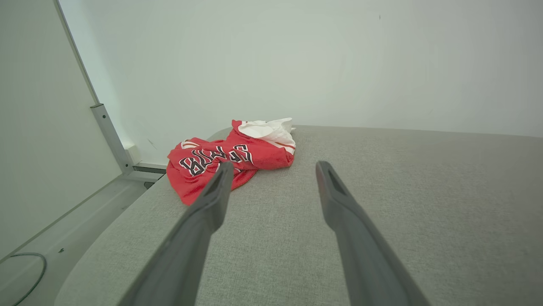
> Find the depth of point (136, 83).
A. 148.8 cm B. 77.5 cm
B
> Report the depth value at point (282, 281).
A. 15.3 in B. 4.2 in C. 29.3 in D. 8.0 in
D
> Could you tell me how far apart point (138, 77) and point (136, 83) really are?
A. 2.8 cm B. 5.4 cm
A
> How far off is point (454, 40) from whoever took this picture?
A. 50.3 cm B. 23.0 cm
A
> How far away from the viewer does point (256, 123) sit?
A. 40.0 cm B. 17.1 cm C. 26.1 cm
A
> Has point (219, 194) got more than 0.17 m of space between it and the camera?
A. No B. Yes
A
